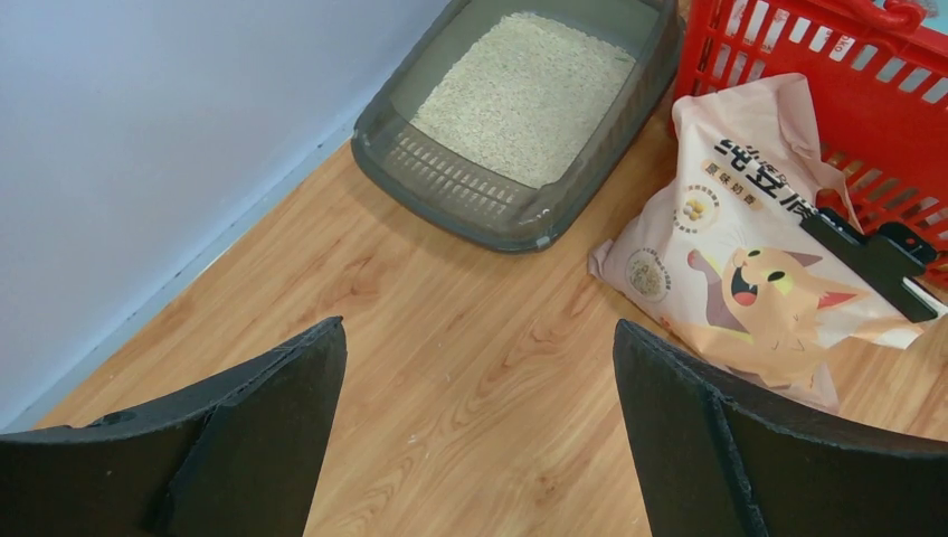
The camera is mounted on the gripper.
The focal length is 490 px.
With 12 o'clock as straight ahead, which is closer to the direction of the black clip for a viewer at the camera looking where it looks: 3 o'clock or 9 o'clock?
A) 9 o'clock
B) 3 o'clock
Answer: B
Of the two upright gridlines in a rule-of-thirds overlay, which one, left or right, is more distant from the black clip?
A) right
B) left
Answer: B
